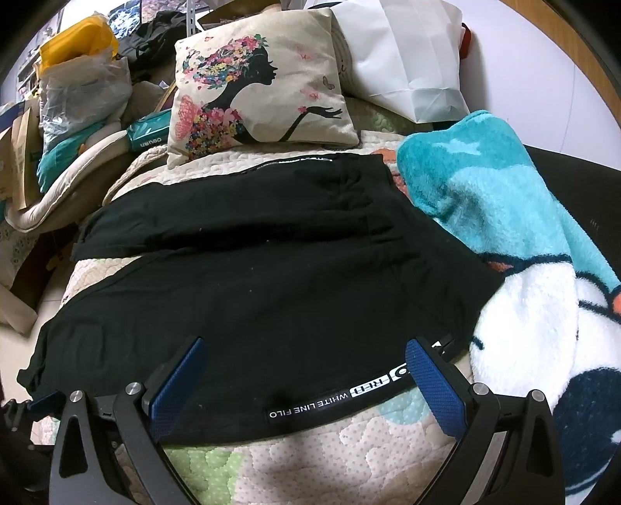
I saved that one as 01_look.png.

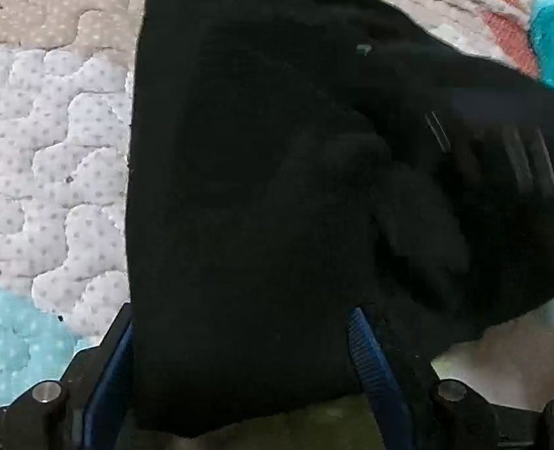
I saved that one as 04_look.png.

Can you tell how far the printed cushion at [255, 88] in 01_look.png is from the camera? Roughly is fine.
321 mm.

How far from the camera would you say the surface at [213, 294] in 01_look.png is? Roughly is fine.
196 mm.

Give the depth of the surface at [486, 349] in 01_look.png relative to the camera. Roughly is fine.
136 mm.

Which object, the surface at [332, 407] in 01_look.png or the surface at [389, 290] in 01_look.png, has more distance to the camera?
The surface at [389, 290] in 01_look.png.

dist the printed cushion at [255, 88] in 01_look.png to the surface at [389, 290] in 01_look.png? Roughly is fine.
386 mm.

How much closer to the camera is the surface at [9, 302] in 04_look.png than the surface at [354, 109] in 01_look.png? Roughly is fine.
359 mm.

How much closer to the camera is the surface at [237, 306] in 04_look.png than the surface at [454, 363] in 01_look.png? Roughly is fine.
37 mm.

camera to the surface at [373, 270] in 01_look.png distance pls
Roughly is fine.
211 mm.

